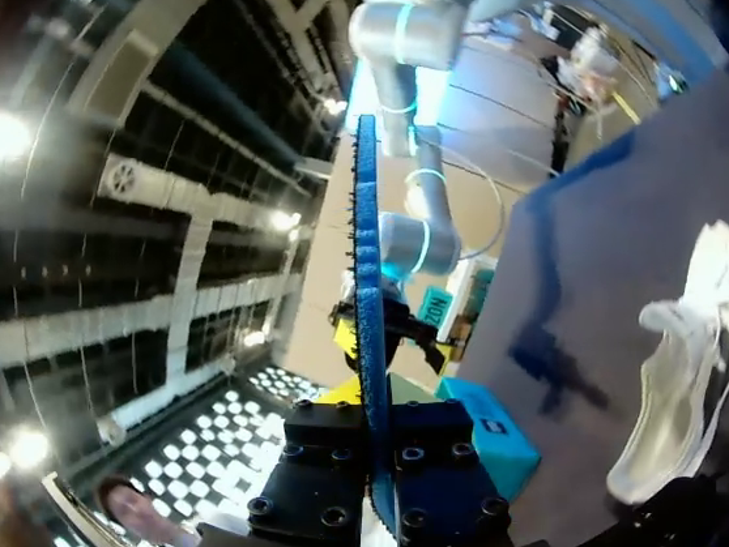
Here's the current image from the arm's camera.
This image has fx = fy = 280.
What's the range from the camera to pixel 553,465?
1: 0.90 m
2: 0.29 m
3: 0.51 m
2
How much is the distance from pixel 311,48 to pixel 280,153?
1: 2.72 m
2: 4.96 m
1
Report the depth value at pixel 507,146.
1: 1.97 m
2: 1.12 m
3: 0.64 m
4: 0.37 m
1
